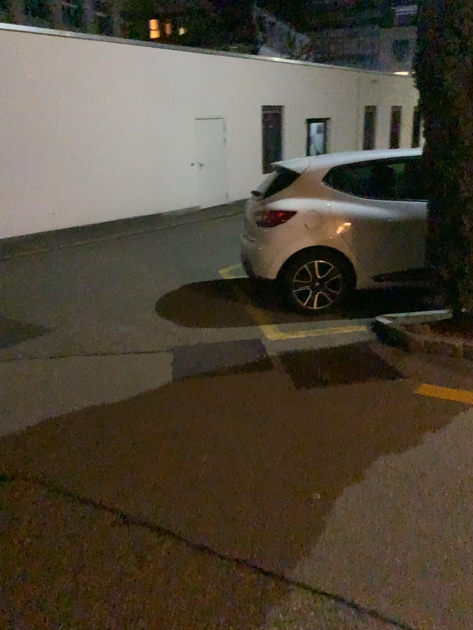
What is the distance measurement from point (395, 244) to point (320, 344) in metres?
1.30

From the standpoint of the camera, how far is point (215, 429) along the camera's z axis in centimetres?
293

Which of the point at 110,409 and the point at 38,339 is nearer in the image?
the point at 110,409

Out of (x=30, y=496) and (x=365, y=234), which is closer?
(x=30, y=496)

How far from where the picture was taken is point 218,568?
1.94 m

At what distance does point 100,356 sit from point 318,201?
226 centimetres

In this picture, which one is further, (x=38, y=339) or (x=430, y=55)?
(x=38, y=339)

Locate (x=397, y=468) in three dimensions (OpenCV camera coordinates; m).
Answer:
(0.74, 0.71, 2.46)

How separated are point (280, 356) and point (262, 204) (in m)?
1.59

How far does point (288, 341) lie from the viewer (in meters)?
4.14

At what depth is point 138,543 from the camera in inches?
82.6

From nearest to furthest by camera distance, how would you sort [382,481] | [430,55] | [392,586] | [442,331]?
[392,586]
[382,481]
[430,55]
[442,331]

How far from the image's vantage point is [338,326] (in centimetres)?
443

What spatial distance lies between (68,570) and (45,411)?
144 centimetres

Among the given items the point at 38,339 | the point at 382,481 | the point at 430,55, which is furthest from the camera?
the point at 38,339

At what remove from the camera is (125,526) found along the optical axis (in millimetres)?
2202

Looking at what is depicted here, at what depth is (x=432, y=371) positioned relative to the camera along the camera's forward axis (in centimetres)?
347

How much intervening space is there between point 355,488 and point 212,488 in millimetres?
630

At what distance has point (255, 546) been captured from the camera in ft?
6.69

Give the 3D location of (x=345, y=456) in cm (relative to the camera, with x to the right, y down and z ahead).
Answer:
(53, 69, 258)

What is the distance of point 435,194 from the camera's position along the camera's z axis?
138 inches

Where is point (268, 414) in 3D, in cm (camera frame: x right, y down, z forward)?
(18, 57, 306)

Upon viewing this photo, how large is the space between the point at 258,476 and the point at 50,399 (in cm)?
163
